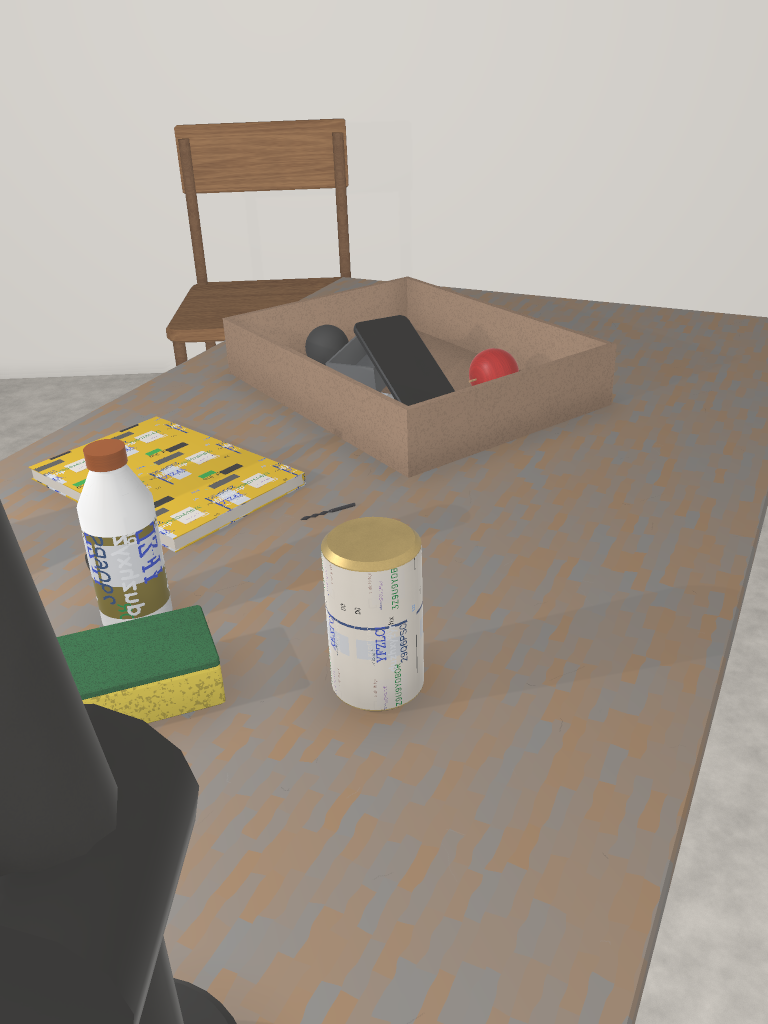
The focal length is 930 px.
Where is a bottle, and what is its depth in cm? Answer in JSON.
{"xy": [121, 537], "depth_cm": 68.7}
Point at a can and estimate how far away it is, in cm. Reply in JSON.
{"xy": [374, 612], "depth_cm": 59.5}
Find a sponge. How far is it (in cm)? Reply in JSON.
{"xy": [148, 665], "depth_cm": 63.0}
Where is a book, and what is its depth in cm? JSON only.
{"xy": [183, 478], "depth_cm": 93.4}
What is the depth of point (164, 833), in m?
0.326
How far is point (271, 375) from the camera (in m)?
1.136
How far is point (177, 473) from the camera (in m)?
0.944
